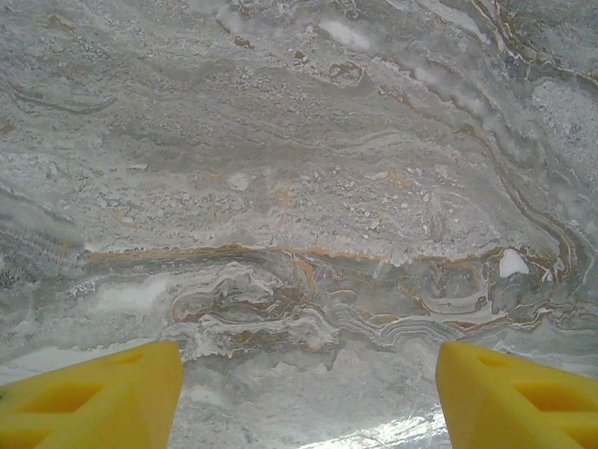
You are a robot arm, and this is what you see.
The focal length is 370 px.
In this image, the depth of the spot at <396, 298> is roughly 0.217 m.
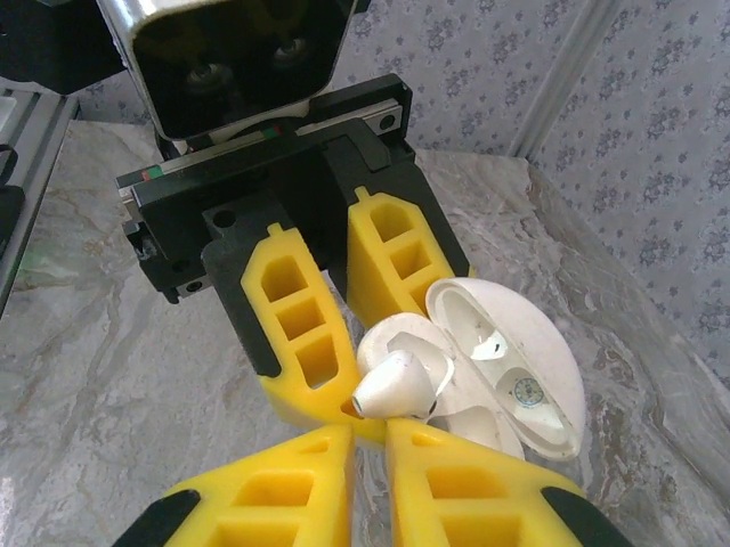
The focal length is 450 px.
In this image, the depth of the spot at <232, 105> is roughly 0.100 m.
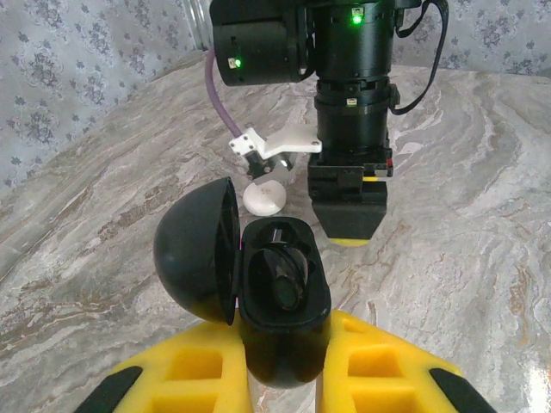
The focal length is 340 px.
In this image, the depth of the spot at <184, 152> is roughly 0.484 m.
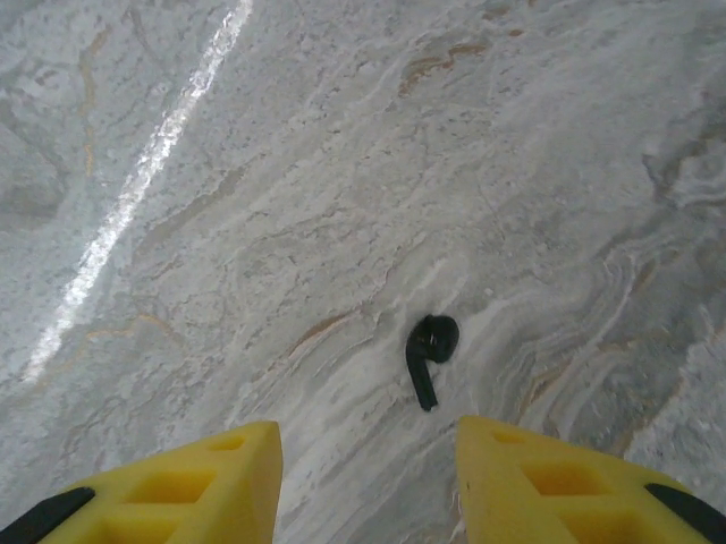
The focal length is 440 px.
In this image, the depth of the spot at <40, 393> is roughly 0.144 m.
